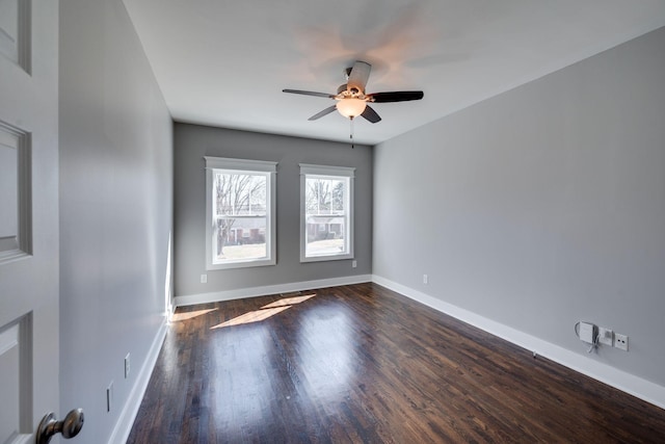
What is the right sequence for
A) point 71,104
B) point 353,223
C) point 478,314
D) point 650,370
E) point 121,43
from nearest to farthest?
point 71,104, point 121,43, point 650,370, point 478,314, point 353,223

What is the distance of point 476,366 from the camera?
2.55 meters

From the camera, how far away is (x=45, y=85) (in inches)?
24.6

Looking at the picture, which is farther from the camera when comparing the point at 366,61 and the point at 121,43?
the point at 366,61

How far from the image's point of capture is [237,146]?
4426 millimetres

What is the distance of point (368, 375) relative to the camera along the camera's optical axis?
7.89ft

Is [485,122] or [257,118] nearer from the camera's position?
[485,122]

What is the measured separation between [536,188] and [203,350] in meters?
3.63

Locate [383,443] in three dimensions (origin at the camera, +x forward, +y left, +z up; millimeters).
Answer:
(1706, -307, -1321)

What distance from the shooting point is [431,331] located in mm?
3287

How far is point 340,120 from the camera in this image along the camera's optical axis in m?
3.94

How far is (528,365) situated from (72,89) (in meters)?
3.63

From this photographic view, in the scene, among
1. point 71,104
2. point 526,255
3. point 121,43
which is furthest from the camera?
point 526,255

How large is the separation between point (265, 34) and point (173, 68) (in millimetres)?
1057

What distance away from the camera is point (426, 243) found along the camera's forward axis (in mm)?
4199

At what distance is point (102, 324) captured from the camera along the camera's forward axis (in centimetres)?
145

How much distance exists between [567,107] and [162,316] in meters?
4.43

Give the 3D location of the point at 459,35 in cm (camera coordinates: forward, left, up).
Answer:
(212, -94, 138)

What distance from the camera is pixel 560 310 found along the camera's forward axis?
103 inches

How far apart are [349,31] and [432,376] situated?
279cm

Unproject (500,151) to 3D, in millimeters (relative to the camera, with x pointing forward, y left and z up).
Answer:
(3141, -1844, 777)

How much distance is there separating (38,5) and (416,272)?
4.42 m

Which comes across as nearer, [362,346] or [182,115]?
[362,346]
